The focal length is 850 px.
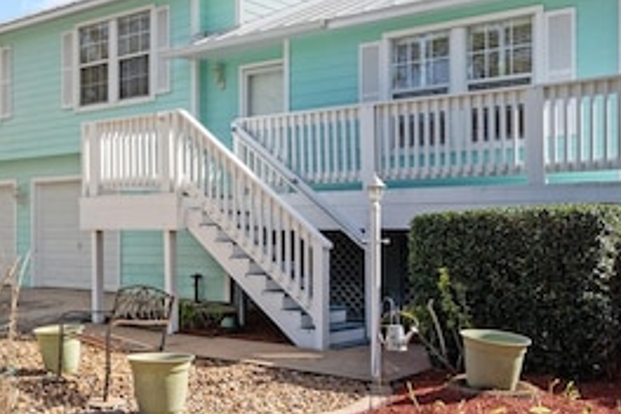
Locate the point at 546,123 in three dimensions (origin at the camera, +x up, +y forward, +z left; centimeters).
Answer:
(88, 922, -240)

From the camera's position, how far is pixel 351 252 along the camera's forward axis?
11.2 m

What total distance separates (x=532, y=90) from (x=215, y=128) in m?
5.83

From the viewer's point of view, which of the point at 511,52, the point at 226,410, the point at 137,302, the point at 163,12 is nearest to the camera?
the point at 226,410

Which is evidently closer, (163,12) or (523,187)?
(523,187)

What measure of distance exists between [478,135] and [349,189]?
92.6 inches

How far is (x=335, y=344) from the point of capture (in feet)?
30.2

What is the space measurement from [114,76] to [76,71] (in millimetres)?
991

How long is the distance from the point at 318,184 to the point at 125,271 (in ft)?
16.0

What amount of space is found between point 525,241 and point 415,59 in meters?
4.95

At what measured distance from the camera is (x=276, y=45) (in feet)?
42.9

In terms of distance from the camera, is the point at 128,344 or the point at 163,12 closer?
the point at 128,344

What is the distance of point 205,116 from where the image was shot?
44.3 feet

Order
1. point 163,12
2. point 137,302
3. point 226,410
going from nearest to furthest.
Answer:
point 226,410 → point 137,302 → point 163,12

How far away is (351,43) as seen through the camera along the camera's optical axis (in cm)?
1231

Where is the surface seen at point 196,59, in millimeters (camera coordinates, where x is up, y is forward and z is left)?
(2340, 13267, 1827)

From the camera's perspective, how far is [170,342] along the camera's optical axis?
9695 millimetres

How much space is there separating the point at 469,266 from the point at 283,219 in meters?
2.32

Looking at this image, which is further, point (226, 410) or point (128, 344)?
point (128, 344)

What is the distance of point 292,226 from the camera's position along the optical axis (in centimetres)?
920

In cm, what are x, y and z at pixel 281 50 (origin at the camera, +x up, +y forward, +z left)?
(242, 1304, 48)

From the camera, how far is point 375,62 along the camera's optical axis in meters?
12.0

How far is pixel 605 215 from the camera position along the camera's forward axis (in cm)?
733
